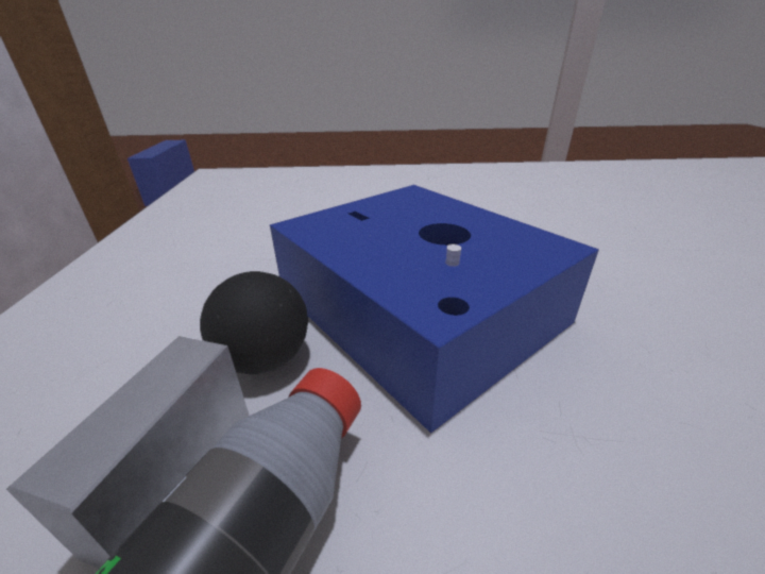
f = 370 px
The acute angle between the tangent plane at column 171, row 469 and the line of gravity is 0°.
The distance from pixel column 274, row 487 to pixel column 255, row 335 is 3.2 inches.
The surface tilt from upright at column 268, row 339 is 15°.
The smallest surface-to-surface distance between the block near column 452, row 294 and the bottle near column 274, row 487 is 1.0 inches.
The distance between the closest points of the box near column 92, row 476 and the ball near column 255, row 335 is 0.4 inches.
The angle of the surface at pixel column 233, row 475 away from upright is 87°.
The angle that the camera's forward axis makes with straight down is 57°.
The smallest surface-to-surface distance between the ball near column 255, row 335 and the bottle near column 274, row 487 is 1.0 inches.
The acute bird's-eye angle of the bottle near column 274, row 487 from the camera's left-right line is 65°.
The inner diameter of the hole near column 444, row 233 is 1.3 inches.
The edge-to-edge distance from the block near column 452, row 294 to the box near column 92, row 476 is 2.5 inches.
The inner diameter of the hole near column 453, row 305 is 0.6 inches.
